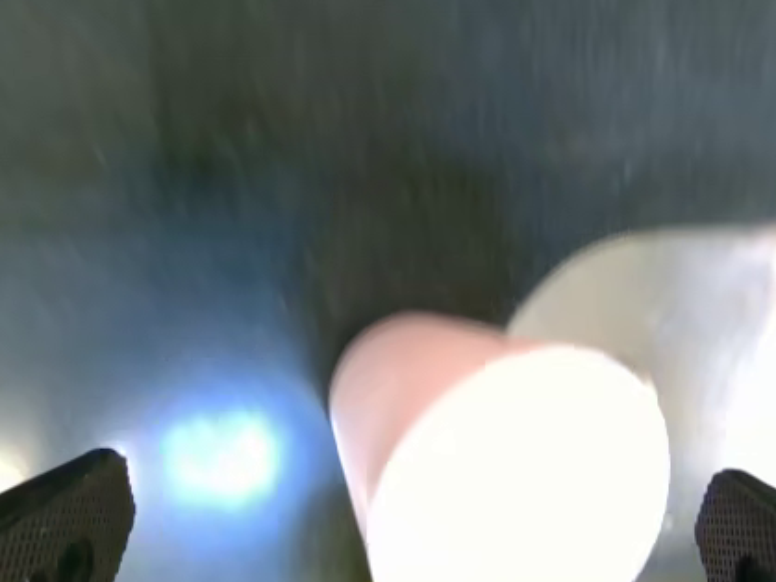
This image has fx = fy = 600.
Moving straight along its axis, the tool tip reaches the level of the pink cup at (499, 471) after 28 millimetres.
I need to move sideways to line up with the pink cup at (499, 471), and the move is 22 millimetres to the right.
